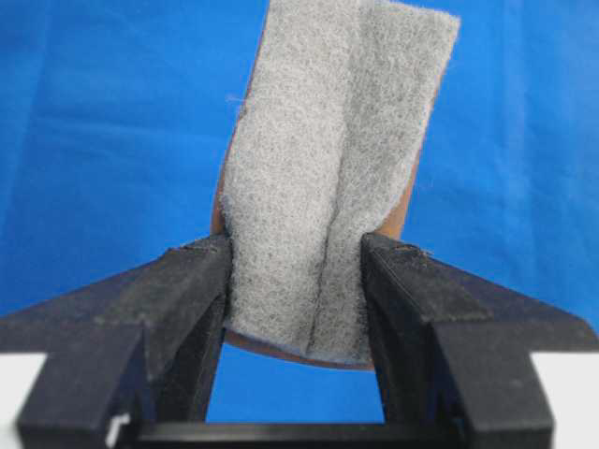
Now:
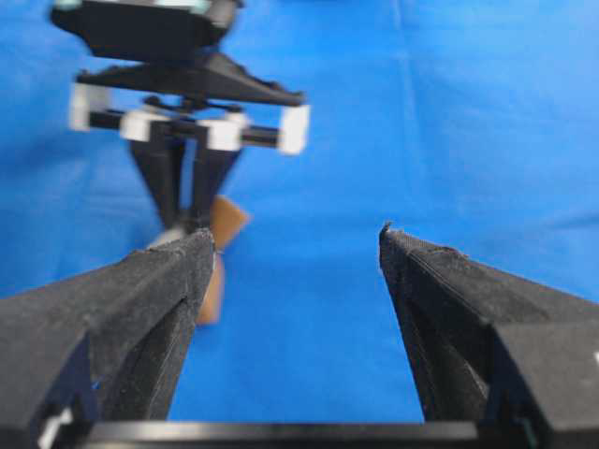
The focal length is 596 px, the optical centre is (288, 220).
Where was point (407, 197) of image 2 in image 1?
[504, 170]
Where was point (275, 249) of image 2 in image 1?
hidden
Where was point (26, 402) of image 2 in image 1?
on the gripper
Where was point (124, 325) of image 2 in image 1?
on the gripper
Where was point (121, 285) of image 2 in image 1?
on the gripper
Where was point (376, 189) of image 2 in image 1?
[461, 151]
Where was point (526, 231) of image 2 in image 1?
out of view
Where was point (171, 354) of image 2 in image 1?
on the gripper
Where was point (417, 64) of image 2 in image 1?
out of view
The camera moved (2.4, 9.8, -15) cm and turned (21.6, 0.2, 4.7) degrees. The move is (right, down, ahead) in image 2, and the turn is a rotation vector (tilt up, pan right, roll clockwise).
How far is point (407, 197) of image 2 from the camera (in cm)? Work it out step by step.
Same point in image 1: (504, 170)
Lens distortion: small
With the camera's turn undone = (504, 170) rotated by (-21.6, -0.2, -4.7) degrees = (514, 381)
Shift in y = 381 - 197 = 184 px
Pixels from centre = 381 - 220 = 161 px
Depth = (focal length * move down - pixels from centre * move ahead) / shift = (596 * 9.8 - 161 * (-15)) / 184 = (5840.8 - (-2415)) / 184 = 8255.8 / 184 = 44.9 cm
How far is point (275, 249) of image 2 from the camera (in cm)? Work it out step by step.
Same point in image 1: hidden, so can't triangulate
Depth by eye ~ 42.5 cm
